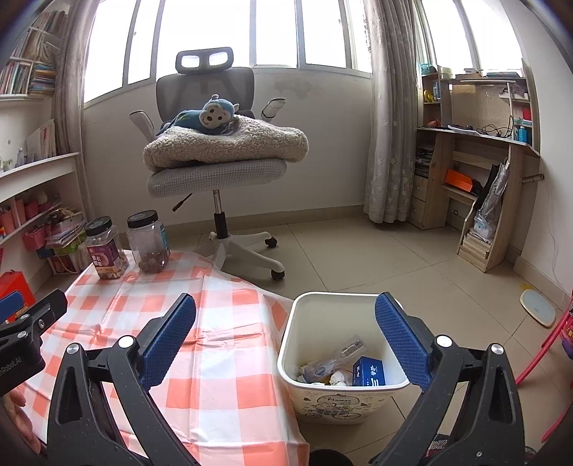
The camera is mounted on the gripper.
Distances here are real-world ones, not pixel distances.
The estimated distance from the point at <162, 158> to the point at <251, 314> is 53 centimetres.
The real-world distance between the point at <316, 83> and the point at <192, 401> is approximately 163 centimetres.
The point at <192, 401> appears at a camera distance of 23 centimetres.
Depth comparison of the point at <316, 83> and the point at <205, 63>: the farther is the point at <316, 83>.
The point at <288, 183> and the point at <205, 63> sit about 94 centimetres from each other.
